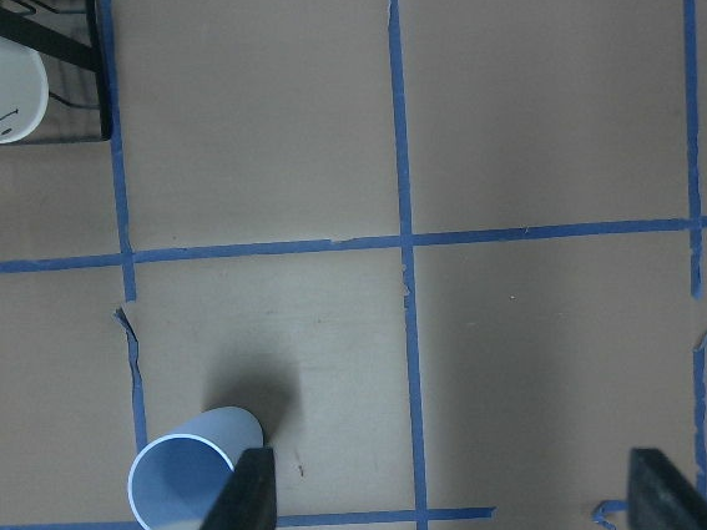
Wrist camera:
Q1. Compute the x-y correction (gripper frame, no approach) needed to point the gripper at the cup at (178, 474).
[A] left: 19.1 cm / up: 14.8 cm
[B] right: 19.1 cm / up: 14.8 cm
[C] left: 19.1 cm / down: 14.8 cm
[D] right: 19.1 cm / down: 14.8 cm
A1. C

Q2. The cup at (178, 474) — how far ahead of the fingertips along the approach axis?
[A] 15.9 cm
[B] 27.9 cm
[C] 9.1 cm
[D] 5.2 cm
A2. B

